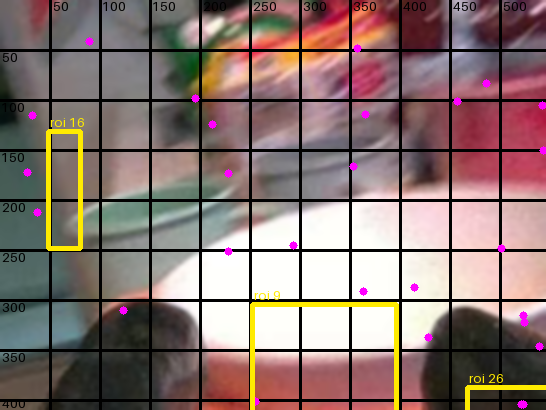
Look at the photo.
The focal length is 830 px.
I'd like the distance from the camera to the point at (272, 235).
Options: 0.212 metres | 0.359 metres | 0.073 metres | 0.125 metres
0.359 metres
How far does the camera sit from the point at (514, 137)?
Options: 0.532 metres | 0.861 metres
0.532 metres
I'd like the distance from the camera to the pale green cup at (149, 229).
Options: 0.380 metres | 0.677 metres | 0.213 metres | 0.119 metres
0.380 metres
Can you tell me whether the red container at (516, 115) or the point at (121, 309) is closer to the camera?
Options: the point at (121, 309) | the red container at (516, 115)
the point at (121, 309)
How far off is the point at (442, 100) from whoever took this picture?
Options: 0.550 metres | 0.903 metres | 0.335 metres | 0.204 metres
0.550 metres
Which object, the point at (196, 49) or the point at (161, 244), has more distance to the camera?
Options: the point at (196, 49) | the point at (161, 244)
the point at (196, 49)
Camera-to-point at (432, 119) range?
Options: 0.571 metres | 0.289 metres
0.571 metres
